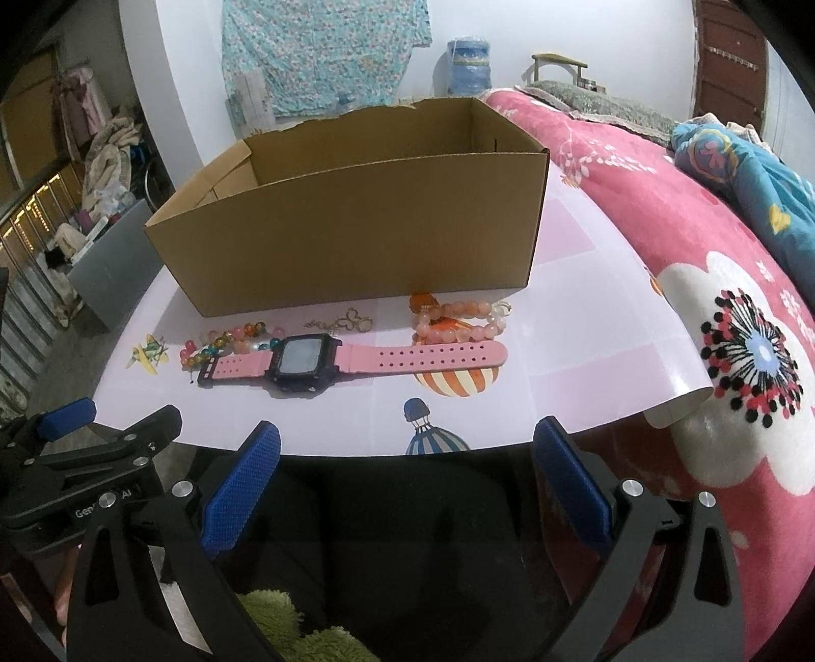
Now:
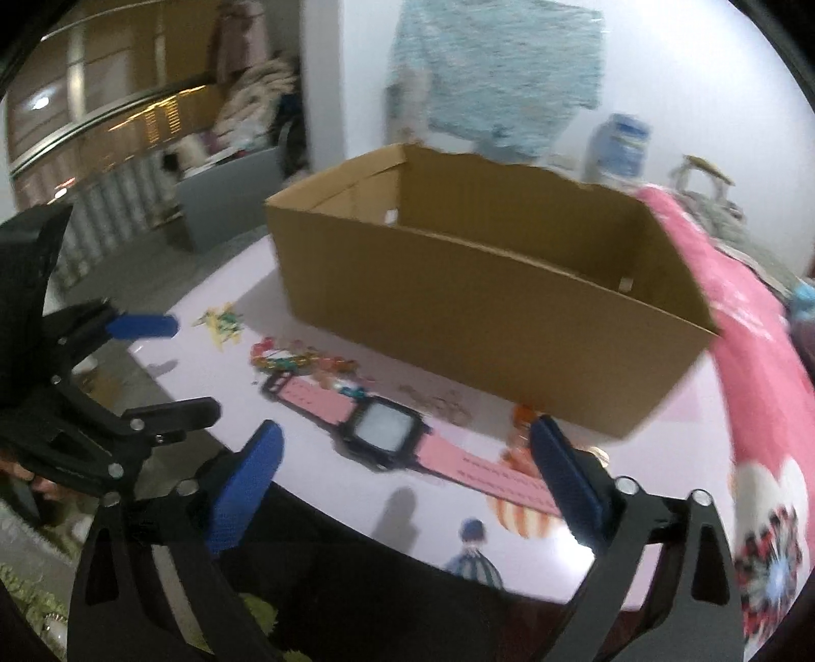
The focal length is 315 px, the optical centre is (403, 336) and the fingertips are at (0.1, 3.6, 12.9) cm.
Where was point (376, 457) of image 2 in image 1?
[303, 382]
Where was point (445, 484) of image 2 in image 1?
[372, 381]
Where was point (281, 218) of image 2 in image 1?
[162, 232]
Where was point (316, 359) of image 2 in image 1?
[230, 335]
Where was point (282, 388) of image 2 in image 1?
[213, 371]
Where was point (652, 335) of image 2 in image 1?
[485, 178]
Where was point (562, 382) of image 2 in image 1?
[435, 256]
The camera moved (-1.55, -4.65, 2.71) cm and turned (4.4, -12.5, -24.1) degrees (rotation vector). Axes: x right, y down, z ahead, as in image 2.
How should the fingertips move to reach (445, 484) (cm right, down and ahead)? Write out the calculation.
In image 1: (372, 381)
Lens distortion: too large to triangulate
Depth ≈ 17.3 cm
Right of the camera ≈ 2.5 cm
Down from the camera ≈ 8.9 cm
From the fingertips = (right, down, depth) - fingertips = (2.5, 8.9, 17.3) - (0.1, 3.6, 12.9) = (2.4, 5.3, 4.4) cm
Would the fingertips close on that exact spot? no
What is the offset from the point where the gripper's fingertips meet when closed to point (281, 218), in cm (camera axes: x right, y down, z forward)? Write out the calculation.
In image 1: (162, 232)
Lens distortion: too large to triangulate
Depth ≈ 19.3 cm
Right of the camera ≈ -8.4 cm
Down from the camera ≈ -8.1 cm
From the fingertips = (right, down, depth) - fingertips = (-8.4, -8.1, 19.3) - (0.1, 3.6, 12.9) = (-8.5, -11.7, 6.4) cm
Would the fingertips close on that exact spot? no
